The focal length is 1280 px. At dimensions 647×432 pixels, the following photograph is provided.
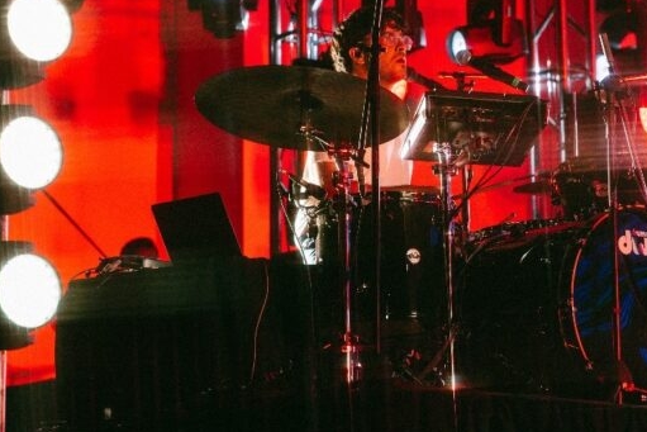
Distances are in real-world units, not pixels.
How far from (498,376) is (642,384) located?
1.92 ft

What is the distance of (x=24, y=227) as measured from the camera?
7.87 meters

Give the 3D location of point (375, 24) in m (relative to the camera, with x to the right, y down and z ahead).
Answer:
(0.16, -0.60, 4.01)

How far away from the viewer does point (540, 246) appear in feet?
16.6

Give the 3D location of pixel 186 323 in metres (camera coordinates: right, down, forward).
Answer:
(-0.51, 0.40, 4.89)

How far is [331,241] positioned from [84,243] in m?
3.33

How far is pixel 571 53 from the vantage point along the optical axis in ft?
28.4

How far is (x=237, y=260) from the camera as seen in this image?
477 cm

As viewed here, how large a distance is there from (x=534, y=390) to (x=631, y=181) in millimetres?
1020

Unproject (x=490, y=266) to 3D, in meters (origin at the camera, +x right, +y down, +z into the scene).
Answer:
(0.69, 0.21, 5.23)

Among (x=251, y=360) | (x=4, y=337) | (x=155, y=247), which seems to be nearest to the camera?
(x=251, y=360)

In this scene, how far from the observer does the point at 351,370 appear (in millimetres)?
4363

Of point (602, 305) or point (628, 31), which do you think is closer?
point (602, 305)

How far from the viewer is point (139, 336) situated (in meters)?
5.02

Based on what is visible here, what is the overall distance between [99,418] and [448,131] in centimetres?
179

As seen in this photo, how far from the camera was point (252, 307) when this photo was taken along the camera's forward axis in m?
4.74

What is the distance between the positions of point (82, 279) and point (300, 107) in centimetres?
128

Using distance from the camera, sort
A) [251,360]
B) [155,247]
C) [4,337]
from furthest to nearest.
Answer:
[155,247]
[4,337]
[251,360]

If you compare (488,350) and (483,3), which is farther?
(483,3)

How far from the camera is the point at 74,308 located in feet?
17.3

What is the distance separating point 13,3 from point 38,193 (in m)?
1.89

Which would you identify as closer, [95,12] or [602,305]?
[602,305]

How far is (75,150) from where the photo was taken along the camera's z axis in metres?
8.11
